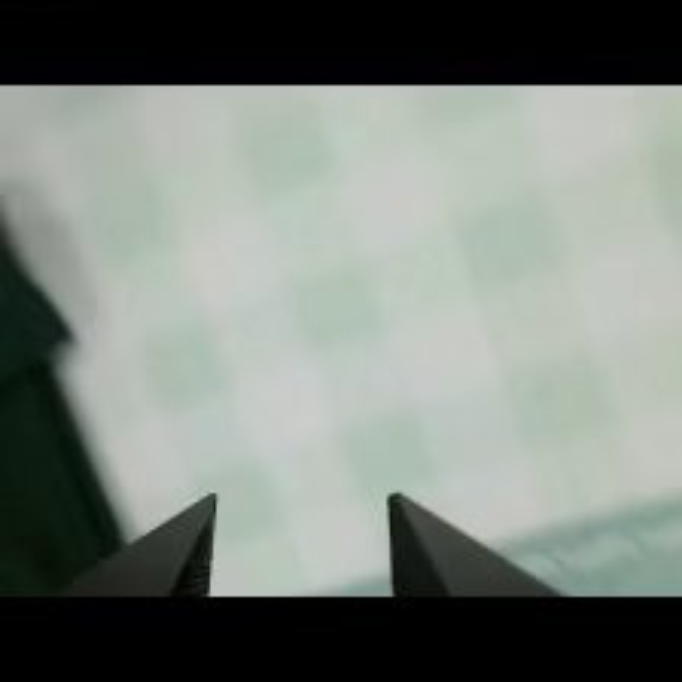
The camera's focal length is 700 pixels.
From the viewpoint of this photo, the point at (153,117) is 33.6 centimeters away.
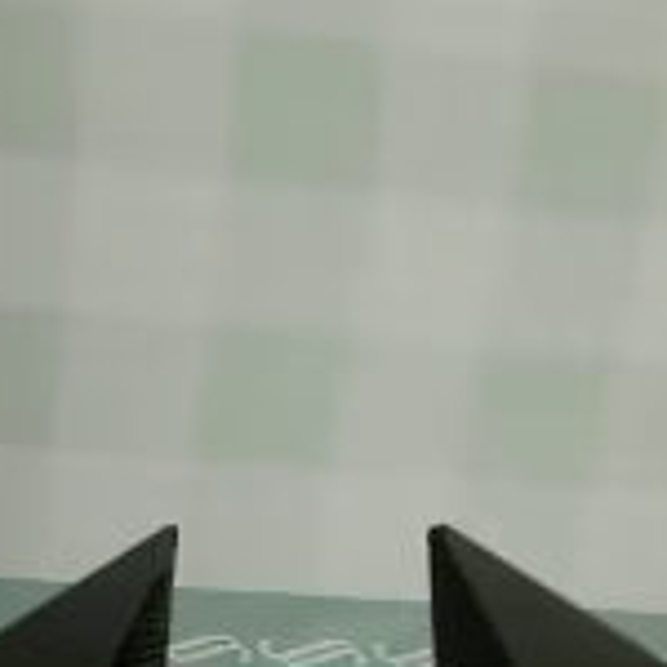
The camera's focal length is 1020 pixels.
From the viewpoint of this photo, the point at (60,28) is 26.6 centimeters away.
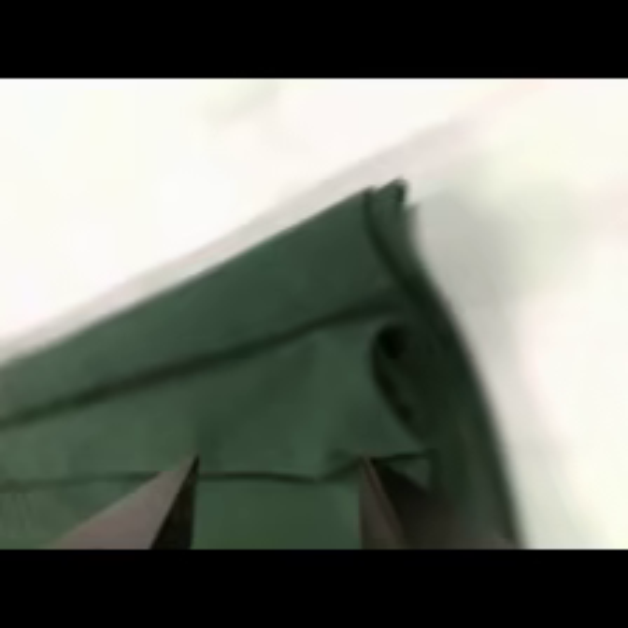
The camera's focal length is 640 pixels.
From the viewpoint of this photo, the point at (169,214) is 26.7 centimeters away.
